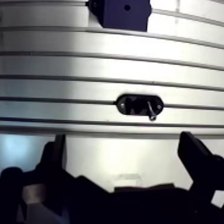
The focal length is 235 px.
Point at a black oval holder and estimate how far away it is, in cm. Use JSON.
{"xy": [139, 106], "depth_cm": 48.3}
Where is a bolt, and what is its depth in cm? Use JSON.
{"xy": [151, 112], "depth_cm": 46.0}
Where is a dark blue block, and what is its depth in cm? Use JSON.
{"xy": [124, 8], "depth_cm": 34.4}
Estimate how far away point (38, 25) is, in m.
0.420
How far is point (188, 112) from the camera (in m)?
0.507
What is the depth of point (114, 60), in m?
0.453
